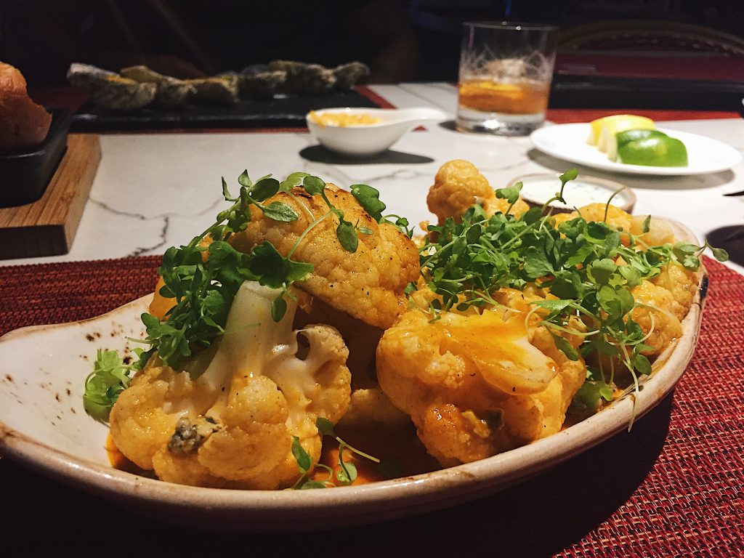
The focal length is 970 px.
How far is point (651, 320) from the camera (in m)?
0.46
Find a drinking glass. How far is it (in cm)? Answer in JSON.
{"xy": [505, 76], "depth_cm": 85.6}
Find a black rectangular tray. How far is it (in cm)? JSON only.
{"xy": [217, 115], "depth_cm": 87.1}
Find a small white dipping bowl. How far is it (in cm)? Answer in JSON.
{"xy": [370, 131], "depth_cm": 76.1}
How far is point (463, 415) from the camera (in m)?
0.42
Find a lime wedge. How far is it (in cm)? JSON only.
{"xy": [654, 152], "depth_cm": 73.7}
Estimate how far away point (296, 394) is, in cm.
42.8
